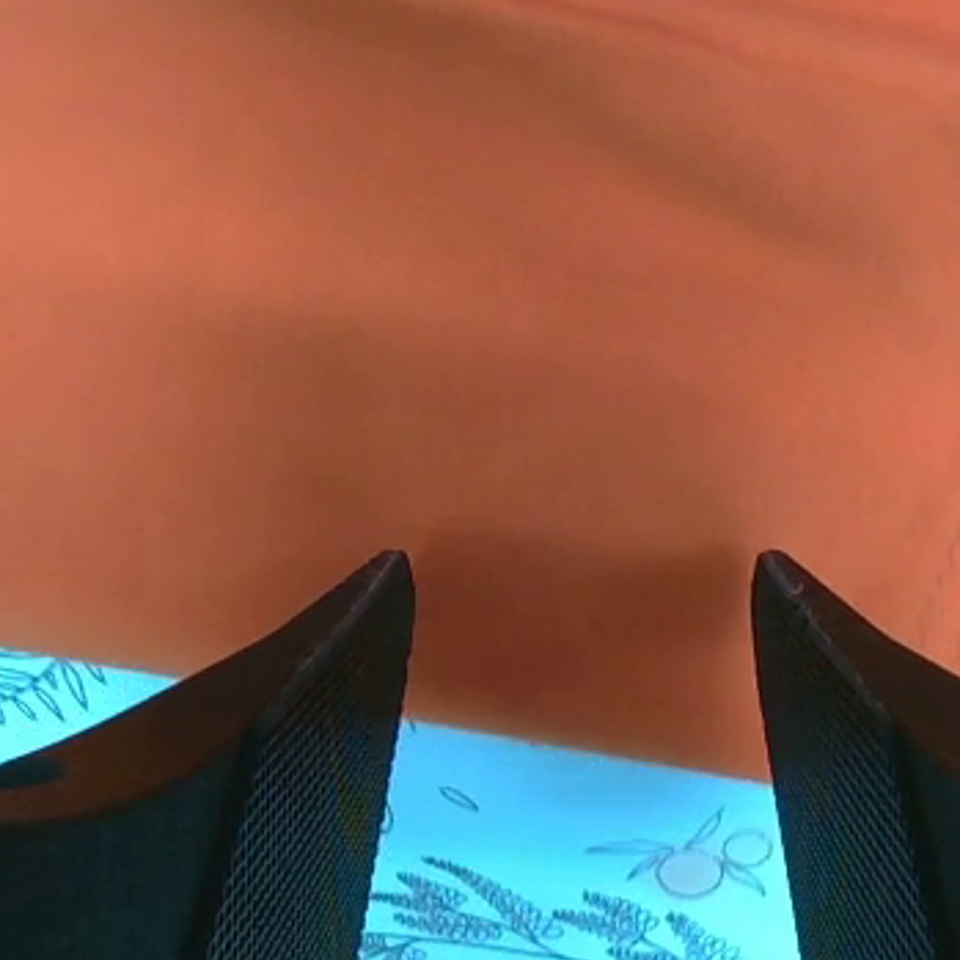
camera range to the orange cloth at (584, 185): 14 cm
